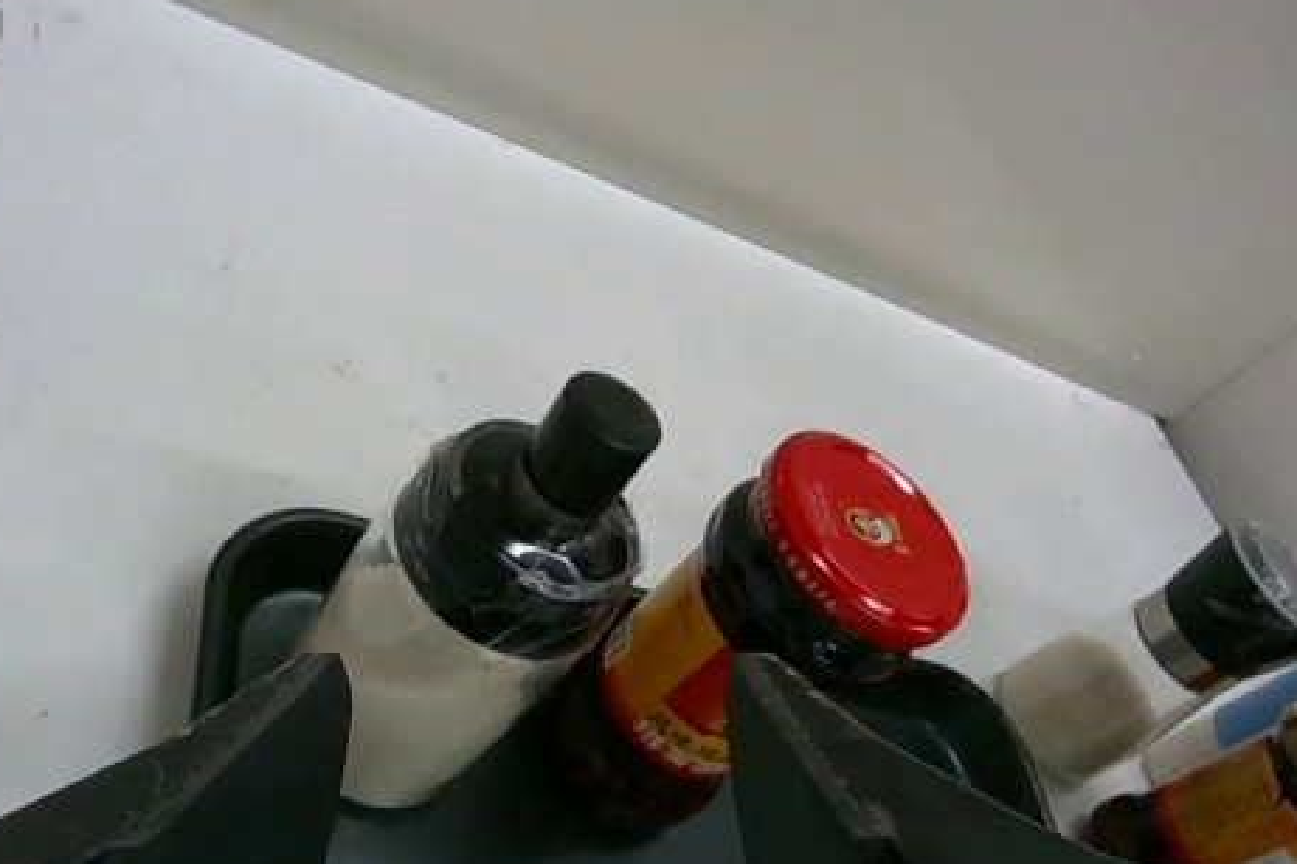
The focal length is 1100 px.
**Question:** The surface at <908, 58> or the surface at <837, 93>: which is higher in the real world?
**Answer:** the surface at <908, 58>

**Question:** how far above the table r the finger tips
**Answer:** 171 mm

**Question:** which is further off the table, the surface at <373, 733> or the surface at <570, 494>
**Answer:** the surface at <570, 494>

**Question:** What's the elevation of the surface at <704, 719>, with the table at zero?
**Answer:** 67 mm

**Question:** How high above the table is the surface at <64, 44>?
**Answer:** 0 mm

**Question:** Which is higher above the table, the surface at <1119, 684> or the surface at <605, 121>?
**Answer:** the surface at <1119, 684>

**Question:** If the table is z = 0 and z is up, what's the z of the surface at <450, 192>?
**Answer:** 0 mm

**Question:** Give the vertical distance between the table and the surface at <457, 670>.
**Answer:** 79 mm

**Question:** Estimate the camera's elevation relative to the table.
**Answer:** 283 mm

